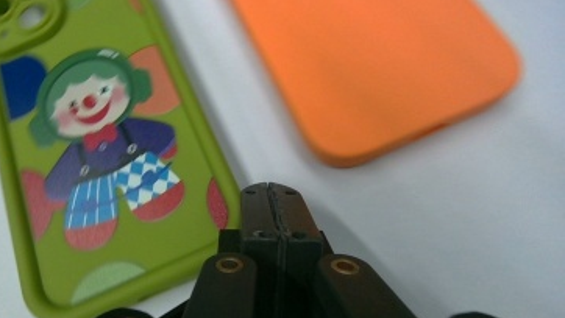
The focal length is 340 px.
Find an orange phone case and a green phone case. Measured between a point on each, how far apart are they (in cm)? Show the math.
Orange phone case: pixel (380, 69), depth ≈ 11.5 cm
Green phone case: pixel (99, 155), depth ≈ 12.2 cm
Offset in the image plane ≈ 10.2 cm
Depth offset = 12.2 - 11.5 = 0.7 cm
Total distance = √(offset in the image plane² + depth offset²) = √(10.2² + 0.7²) = 10.2 cm
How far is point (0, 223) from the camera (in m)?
0.131
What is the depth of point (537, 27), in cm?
12.3
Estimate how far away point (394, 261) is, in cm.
10.7
